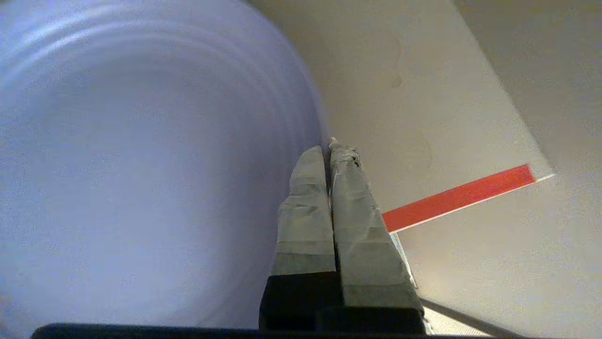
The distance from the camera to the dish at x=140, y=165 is 15.5 centimeters.
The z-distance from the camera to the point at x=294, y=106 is 14.7 centimeters.
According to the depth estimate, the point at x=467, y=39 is 16.9 centimeters from the camera.
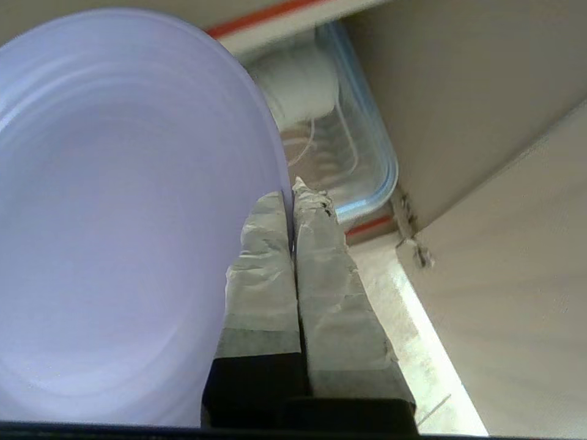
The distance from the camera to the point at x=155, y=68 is 16.6 centimeters.
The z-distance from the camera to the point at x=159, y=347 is 15.9 centimeters.
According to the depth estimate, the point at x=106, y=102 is 17.8 centimeters from the camera.
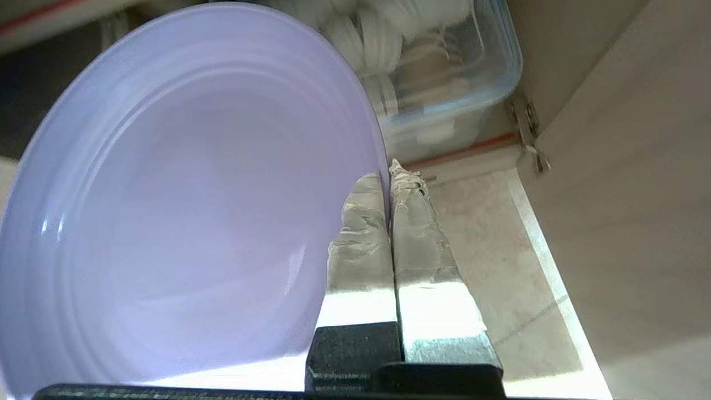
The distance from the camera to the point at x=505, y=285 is 61.2 centimeters.
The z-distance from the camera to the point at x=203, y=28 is 17.0 centimeters.
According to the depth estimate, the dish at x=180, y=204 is 18.1 centimeters from the camera.
